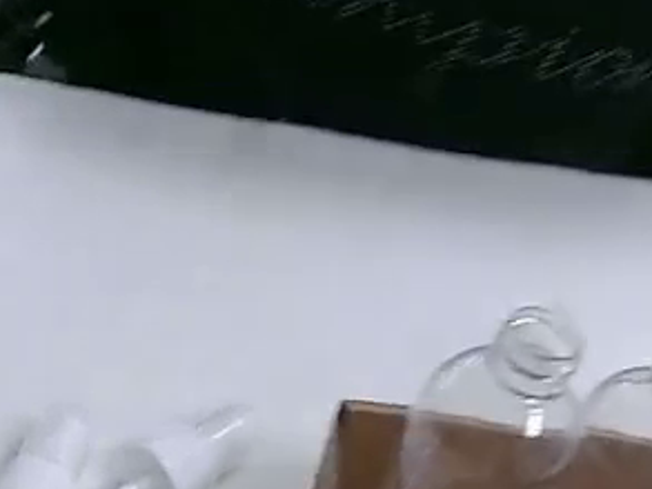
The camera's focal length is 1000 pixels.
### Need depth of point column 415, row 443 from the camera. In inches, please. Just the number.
10.7

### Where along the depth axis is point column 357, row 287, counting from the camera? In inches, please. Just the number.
15.4

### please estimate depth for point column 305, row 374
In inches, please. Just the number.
13.7

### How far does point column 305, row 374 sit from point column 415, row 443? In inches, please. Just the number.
3.3

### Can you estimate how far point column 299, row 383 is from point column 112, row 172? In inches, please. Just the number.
5.1

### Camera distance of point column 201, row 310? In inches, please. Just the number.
14.3

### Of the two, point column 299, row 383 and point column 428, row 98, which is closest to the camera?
point column 299, row 383

